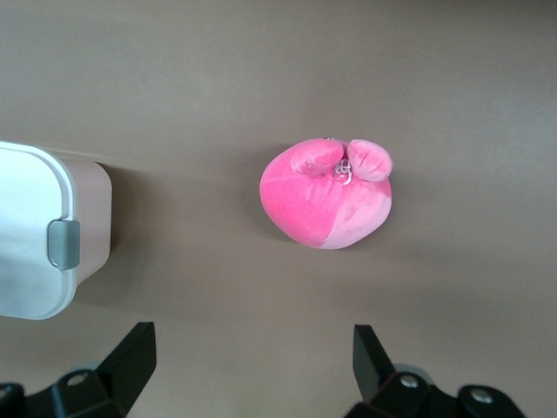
<question>What distance is the spot at column 355, row 393 from the camera at? Give it in centimetres. Round it. Write numbers in words.</question>
<answer>Sixty-one centimetres.</answer>
<question>Is the spot at column 278, row 64 more than 21 centimetres from where the picture was taken? Reply YES or NO.</question>
<answer>YES.</answer>
<question>Which object has the greater depth, the spot at column 375, row 310 or the spot at column 298, row 201?</question>
<answer>The spot at column 375, row 310.</answer>
<question>Determine whether the spot at column 88, row 313 is positioned at a distance of less than 31 centimetres from the camera. Reply YES or NO.</question>
<answer>NO.</answer>
<question>Would the spot at column 479, row 249 be more than 30 centimetres from the camera in this shot? Reply YES or NO.</question>
<answer>YES.</answer>
<question>The spot at column 385, row 381 is how far from the camera? Give it in centimetres. Round it. Write numbers in words.</question>
<answer>Eleven centimetres.</answer>
